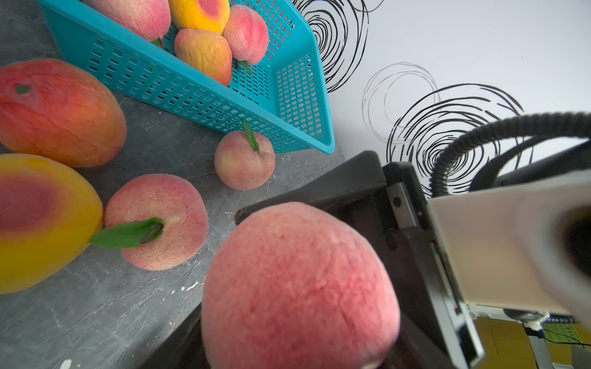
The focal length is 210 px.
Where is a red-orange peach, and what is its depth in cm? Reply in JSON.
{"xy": [300, 303], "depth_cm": 5.5}
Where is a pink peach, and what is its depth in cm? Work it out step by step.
Location: (245, 168)
Edges: (214, 157), (274, 164)
Size in pixels = √((274 - 214)² + (164 - 157)²) = 60 px
Physical size ≈ 7.6 cm
Distance from the camera = focal length × physical size / size in pixels = 210 × 7.6 / 60 = 26.6 cm
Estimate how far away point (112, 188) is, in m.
0.197
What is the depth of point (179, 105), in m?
0.236
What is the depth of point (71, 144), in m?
0.144
